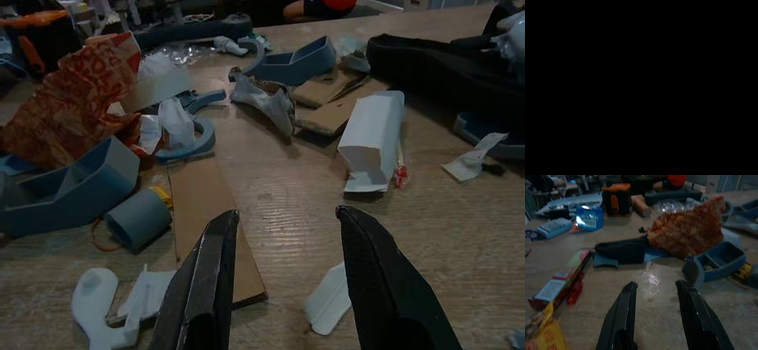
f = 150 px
Of the surface at <735, 285> and the surface at <673, 237>, the one in front from the camera's view is the surface at <735, 285>.
Of the surface at <559, 309> and the blue tray near <719, 262>, the one in front from the camera's view is the surface at <559, 309>.
Of the surface at <606, 280> and the surface at <652, 219>, the one in front from the camera's view is the surface at <606, 280>.
Of the surface at <705, 307> and the surface at <560, 274>, the one in front from the camera's view is the surface at <705, 307>.
distance from the blue tray near <719, 262> to the surface at <673, 237> is roughly 9.3 cm
